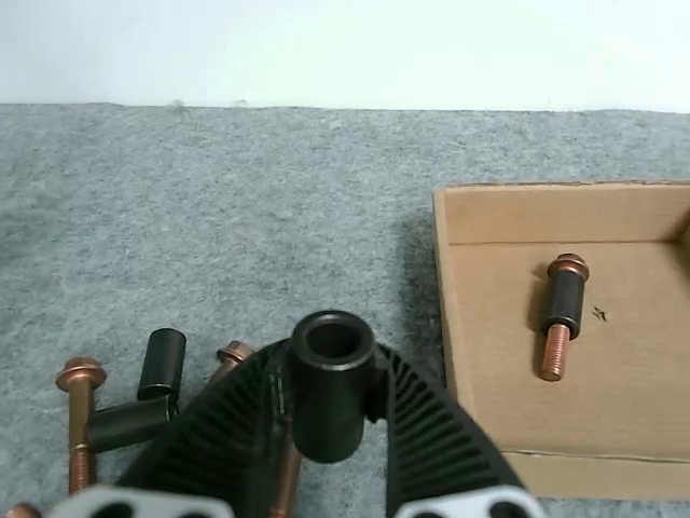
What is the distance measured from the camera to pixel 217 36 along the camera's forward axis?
42.1 cm

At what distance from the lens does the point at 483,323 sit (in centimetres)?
25.1

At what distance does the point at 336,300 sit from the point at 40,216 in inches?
9.11

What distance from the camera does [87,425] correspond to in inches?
8.14

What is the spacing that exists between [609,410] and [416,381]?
5.77 inches

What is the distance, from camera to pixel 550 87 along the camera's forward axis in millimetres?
411

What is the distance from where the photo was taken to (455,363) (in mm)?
188

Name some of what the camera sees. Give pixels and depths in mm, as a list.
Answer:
- box (625, 378): 223 mm
- upright black sleeve (329, 405): 113 mm

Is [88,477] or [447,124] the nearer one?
[88,477]

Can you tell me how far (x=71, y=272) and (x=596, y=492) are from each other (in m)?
0.30

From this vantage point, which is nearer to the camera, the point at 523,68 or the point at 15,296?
the point at 15,296

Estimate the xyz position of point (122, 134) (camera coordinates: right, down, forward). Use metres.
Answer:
(-0.207, -0.110, 0.429)

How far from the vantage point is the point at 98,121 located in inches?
17.79

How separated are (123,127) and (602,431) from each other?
0.43m

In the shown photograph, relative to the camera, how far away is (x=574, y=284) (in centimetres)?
24.7

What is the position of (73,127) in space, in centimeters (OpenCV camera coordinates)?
(-25.9, -12.0, 44.5)

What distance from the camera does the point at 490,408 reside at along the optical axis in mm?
216

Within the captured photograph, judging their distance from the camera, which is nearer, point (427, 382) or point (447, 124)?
point (427, 382)
